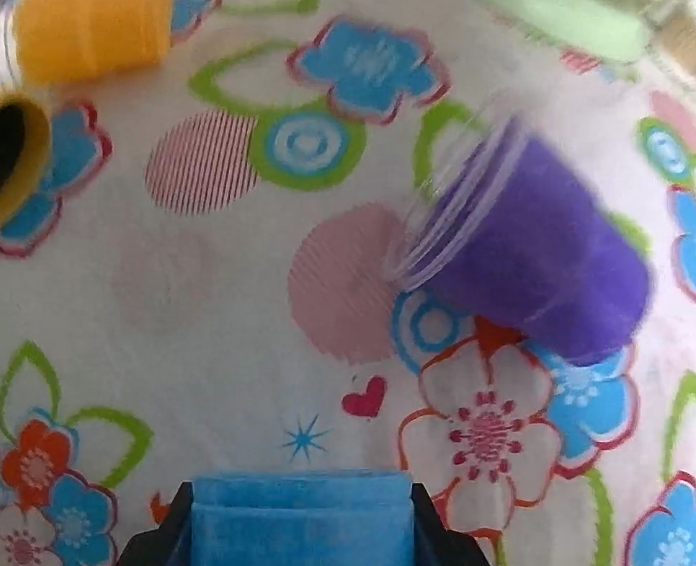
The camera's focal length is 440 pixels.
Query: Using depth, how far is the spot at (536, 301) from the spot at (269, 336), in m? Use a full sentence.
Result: The vector from the spot at (536, 301) to the spot at (269, 336) has a length of 0.094 meters.
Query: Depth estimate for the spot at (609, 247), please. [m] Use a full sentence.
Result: The z-distance from the camera to the spot at (609, 247) is 0.123 meters.
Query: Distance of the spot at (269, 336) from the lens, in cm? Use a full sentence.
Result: The spot at (269, 336) has a depth from the camera of 16.0 centimeters.
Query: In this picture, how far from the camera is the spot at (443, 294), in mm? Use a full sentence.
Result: Seen from the camera, the spot at (443, 294) lies at a depth of 142 millimeters.
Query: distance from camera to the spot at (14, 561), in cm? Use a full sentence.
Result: Relative to the camera, the spot at (14, 561) sits at a depth of 11.8 centimeters.
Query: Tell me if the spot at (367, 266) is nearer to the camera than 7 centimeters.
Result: No
